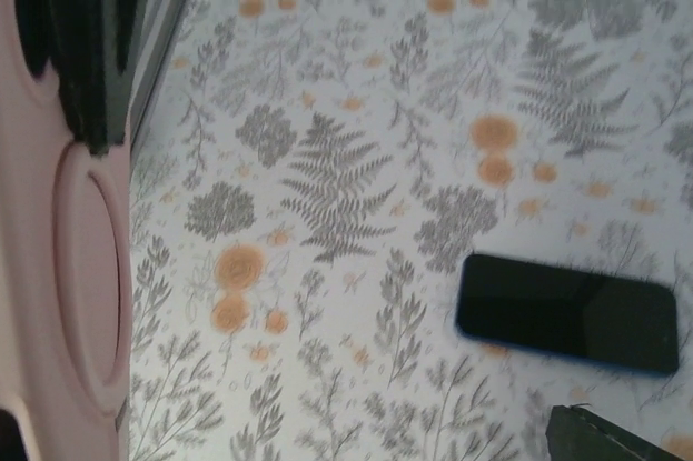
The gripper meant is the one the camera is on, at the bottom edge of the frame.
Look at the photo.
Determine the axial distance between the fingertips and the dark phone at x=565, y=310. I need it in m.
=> 0.229 meters
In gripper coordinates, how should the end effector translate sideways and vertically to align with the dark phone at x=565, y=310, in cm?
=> right: 17.1 centimeters / down: 10.0 centimeters
